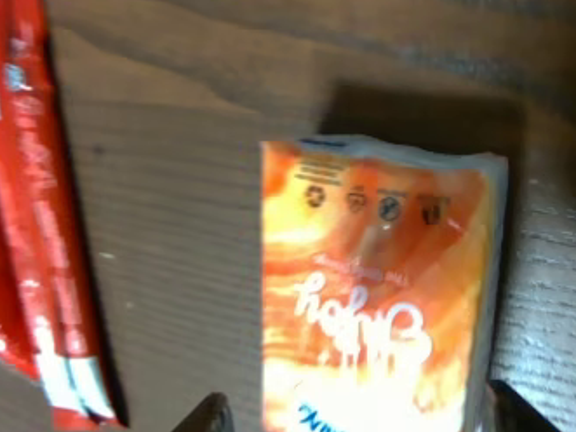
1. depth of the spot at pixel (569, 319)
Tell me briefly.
Around 12.2cm.
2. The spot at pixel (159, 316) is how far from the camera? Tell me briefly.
Its depth is about 19.0cm.
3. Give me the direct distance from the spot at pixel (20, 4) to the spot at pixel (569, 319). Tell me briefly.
I'd say 18.2cm.
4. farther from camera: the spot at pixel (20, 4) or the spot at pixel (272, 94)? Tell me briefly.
It would be the spot at pixel (20, 4).
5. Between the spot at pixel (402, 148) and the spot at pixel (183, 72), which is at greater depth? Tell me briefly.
That's the spot at pixel (183, 72).
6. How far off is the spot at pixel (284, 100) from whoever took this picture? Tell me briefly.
Approximately 14.7cm.
